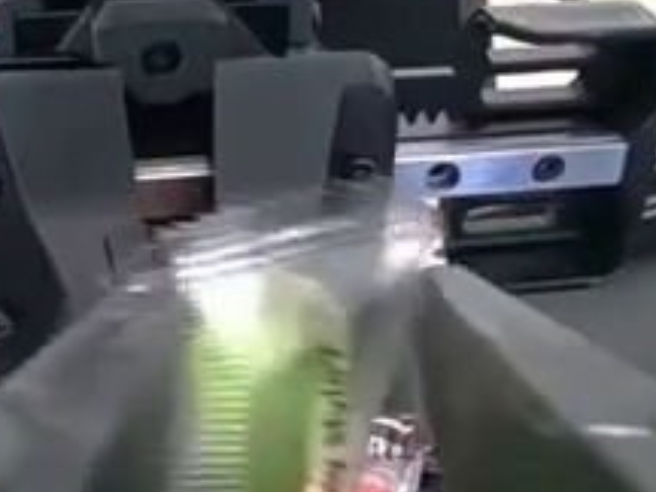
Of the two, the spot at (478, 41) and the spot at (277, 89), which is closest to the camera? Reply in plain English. Comparing how far the spot at (478, 41) and the spot at (277, 89) are from the camera, the nearer is the spot at (277, 89).
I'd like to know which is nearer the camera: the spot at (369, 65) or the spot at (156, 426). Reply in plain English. In the comparison between the spot at (369, 65) and the spot at (156, 426), the closer to the camera is the spot at (156, 426).
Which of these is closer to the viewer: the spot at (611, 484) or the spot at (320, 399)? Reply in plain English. Between the spot at (611, 484) and the spot at (320, 399), the one more in the foreground is the spot at (611, 484).
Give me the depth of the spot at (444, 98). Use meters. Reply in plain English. The spot at (444, 98) has a depth from the camera of 0.182 m.
